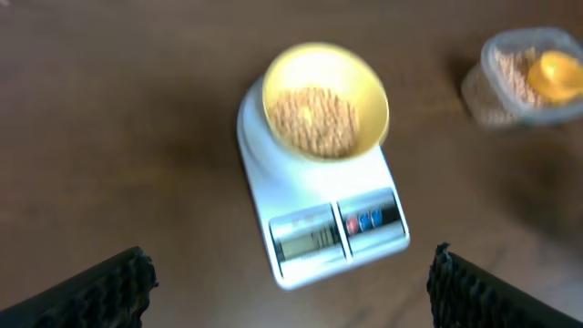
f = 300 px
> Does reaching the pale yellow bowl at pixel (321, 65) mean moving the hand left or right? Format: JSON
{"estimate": "right"}
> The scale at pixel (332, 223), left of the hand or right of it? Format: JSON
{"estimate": "right"}
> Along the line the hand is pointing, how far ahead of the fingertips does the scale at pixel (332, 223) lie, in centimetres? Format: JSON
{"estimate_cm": 16.9}
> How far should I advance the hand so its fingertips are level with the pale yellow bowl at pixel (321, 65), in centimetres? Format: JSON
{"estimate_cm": 23.8}
